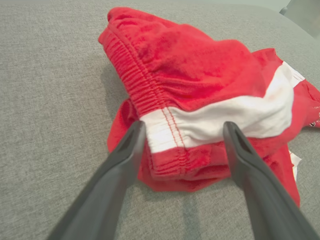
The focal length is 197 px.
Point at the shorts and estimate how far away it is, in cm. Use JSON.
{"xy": [182, 139], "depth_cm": 10.7}
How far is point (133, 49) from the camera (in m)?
0.12
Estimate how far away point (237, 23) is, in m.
0.37
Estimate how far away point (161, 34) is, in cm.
12.2
